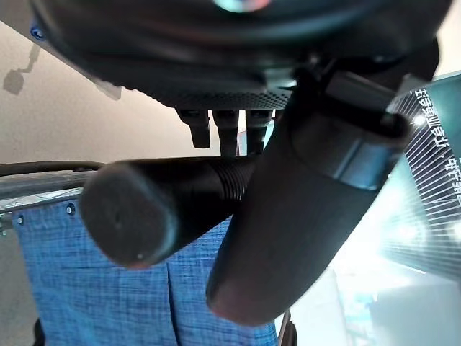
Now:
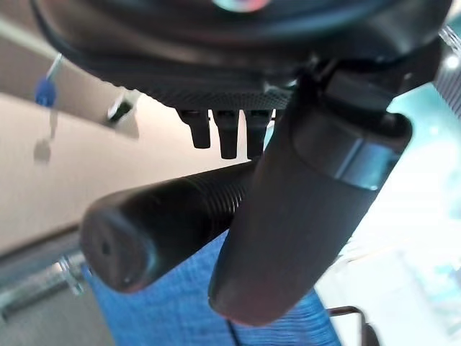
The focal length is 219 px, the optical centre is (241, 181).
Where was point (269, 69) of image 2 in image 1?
on the gripper
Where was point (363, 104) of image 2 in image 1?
on the gripper
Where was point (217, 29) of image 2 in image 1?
on the gripper
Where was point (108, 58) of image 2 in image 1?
on the gripper
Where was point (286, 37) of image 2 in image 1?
on the gripper
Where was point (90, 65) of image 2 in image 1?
on the gripper
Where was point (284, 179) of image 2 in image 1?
on the gripper
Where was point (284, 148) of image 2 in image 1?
on the gripper
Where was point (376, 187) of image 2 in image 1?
on the gripper
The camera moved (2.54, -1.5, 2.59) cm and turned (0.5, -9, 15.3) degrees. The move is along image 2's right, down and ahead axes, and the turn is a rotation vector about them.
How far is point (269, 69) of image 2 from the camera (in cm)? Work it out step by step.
In image 1: it moves with the camera, so can't triangulate
Depth ≈ 5.2 cm
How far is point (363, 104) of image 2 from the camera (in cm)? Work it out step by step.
In image 1: it moves with the camera, so can't triangulate
Depth ≈ 5.2 cm
